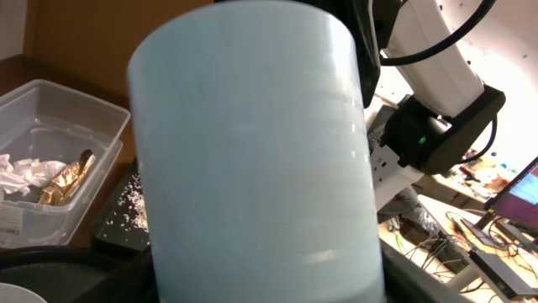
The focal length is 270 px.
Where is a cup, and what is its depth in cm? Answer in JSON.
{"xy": [251, 151], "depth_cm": 5.7}
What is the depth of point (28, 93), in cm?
51.9
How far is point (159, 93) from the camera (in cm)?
6.2
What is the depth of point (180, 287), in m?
0.062
